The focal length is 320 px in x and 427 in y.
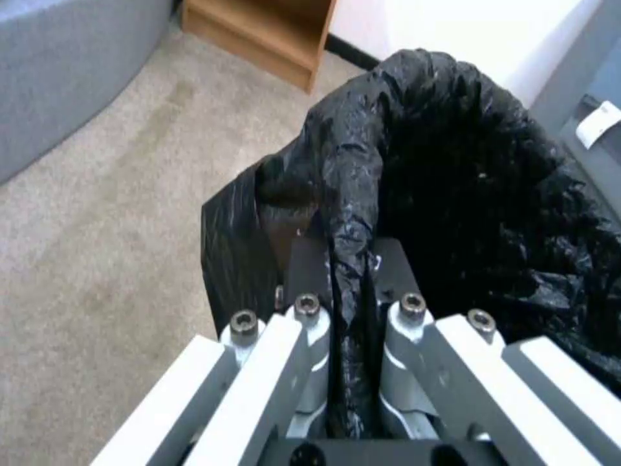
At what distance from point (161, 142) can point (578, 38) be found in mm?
1349

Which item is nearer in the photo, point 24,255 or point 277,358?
point 277,358

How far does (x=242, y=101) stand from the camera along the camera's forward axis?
817 mm

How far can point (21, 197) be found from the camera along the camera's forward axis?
472 mm

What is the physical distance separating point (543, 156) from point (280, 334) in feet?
0.646

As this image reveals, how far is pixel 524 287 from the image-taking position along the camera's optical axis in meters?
0.213

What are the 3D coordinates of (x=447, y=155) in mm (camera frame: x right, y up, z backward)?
(82, 35, -186)

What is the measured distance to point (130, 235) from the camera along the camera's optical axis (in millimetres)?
502

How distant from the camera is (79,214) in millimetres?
490

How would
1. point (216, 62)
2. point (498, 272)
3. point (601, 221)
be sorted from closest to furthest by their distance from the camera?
point (601, 221)
point (498, 272)
point (216, 62)

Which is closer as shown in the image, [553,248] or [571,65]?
[553,248]

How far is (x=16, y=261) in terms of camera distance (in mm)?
423

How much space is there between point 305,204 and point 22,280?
1.566ft

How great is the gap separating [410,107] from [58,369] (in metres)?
0.449

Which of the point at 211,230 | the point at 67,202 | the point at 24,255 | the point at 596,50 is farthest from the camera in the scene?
the point at 596,50

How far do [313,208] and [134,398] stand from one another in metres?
0.378

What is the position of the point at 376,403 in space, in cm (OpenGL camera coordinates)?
(1.8, -3.5, -8.5)

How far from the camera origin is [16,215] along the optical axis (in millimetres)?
456

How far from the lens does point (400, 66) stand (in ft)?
0.464

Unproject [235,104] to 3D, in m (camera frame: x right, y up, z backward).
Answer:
(-0.190, 0.245, -0.797)

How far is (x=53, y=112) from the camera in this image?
514mm

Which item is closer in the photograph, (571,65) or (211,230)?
(211,230)

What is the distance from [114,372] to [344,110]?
41.2cm
